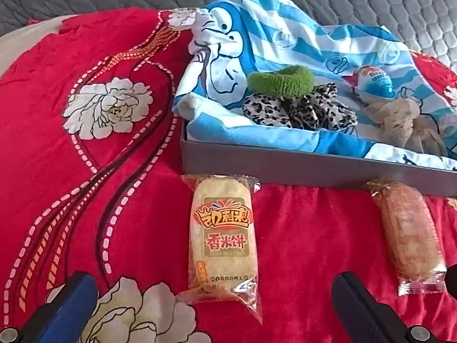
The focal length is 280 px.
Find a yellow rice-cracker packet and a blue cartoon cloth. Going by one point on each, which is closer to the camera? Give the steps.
Yellow rice-cracker packet: at (222, 238), depth ≈ 16.6 cm
Blue cartoon cloth: at (267, 24), depth ≈ 30.0 cm
Depths: 16.6 < 30.0
Closer to the camera: yellow rice-cracker packet
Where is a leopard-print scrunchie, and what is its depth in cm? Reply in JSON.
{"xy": [295, 109], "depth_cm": 24.3}
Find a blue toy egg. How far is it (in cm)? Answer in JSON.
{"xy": [374, 79], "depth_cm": 26.2}
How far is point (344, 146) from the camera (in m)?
0.203
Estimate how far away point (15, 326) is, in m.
0.125
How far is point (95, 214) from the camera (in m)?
0.184
